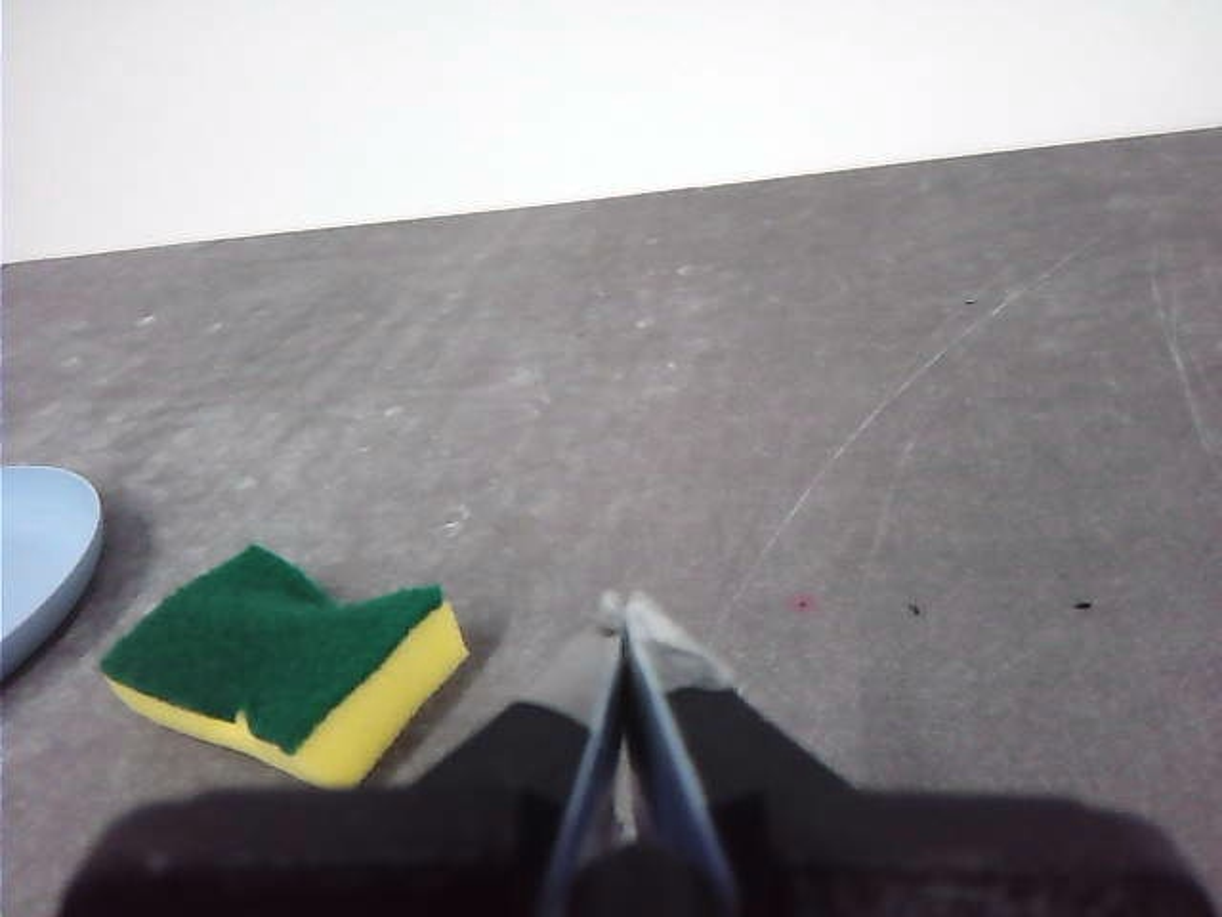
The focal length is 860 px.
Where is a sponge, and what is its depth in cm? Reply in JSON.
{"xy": [270, 669], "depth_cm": 27.6}
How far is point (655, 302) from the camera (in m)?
0.563
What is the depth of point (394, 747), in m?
0.283
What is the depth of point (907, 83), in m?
0.696
